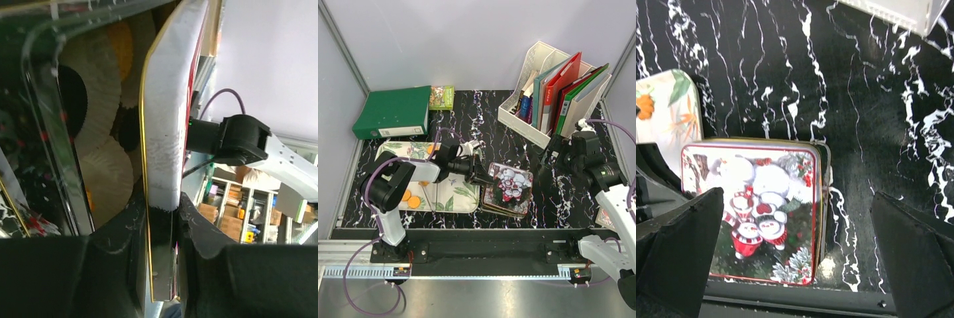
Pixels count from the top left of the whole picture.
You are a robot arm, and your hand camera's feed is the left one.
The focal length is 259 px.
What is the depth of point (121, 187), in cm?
23.2
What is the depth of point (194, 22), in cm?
9.6
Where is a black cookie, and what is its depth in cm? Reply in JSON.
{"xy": [73, 93], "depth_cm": 15.3}
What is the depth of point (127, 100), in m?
0.211
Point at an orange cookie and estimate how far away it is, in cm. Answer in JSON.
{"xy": [121, 40], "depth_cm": 19.1}
